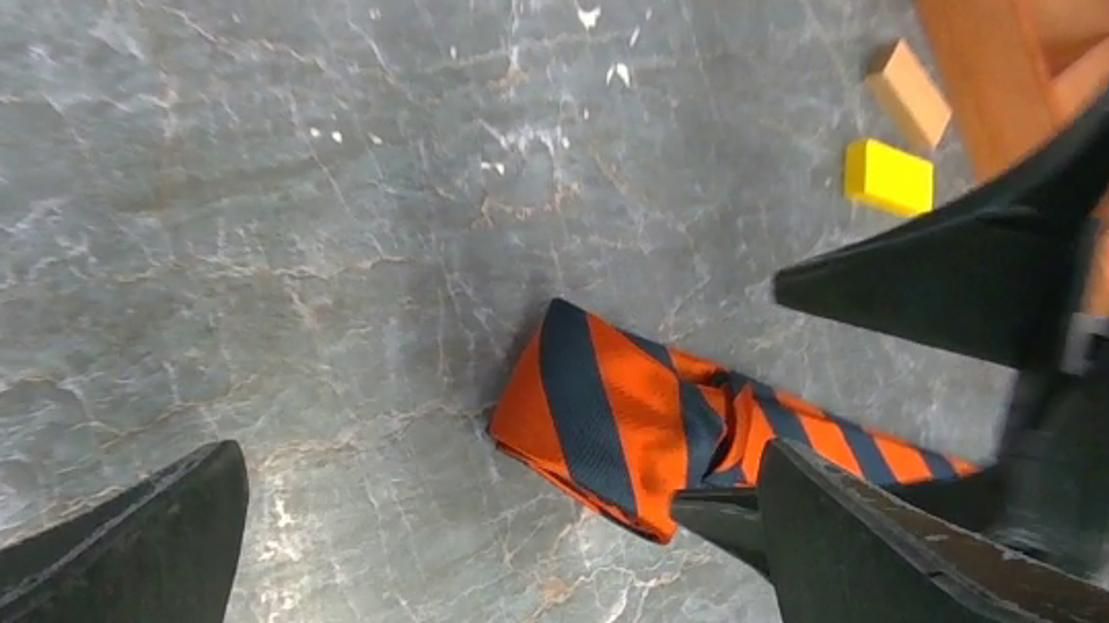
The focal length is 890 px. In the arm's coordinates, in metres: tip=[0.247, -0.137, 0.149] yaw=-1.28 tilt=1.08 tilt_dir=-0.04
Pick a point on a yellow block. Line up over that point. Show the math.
Yellow block: at (887, 175)
Where the gripper would land: (267, 455)
Offset right in the picture ≈ 0.282 m
Offset up in the picture ≈ 0.125 m
Picture right, in the arm's axes = (cos(yaw), sin(yaw)) = (cos(-1.28), sin(-1.28)) = (0.287, -0.958)
Picture up, in the arm's axes = (-sin(yaw), cos(yaw)) = (0.958, 0.287)
Move = offset right × picture right + offset up × picture up = 0.282 × (0.287, -0.958) + 0.125 × (0.958, 0.287) = (0.201, -0.234) m
Goal = tip + move = (0.247, -0.137) + (0.201, -0.234) = (0.448, -0.371) m
Length of the move = √(0.201² + (-0.234)²) = 0.308 m
Lined up before the move (within 0.02 m)? 0.308 ≥ 0.02, so no
